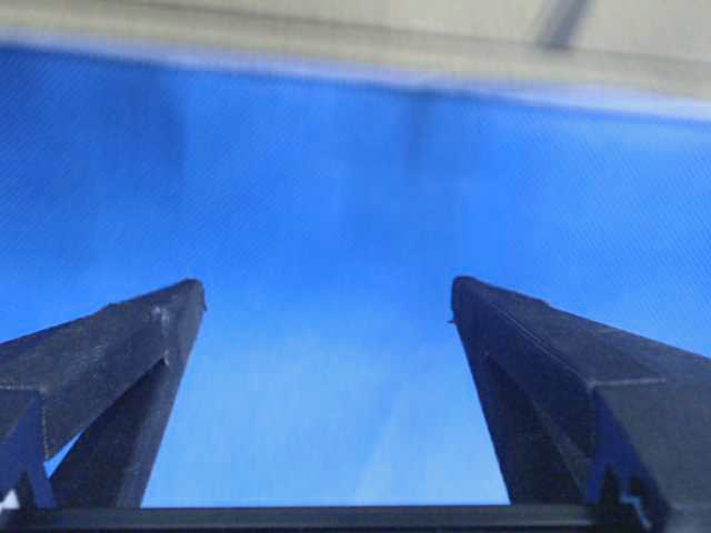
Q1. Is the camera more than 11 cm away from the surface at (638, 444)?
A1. no

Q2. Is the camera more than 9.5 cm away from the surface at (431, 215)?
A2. yes

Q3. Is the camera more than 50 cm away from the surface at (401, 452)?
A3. no

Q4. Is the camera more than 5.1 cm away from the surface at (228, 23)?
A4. yes

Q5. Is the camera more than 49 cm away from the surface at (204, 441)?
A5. no

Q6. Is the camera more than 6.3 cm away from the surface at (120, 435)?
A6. yes

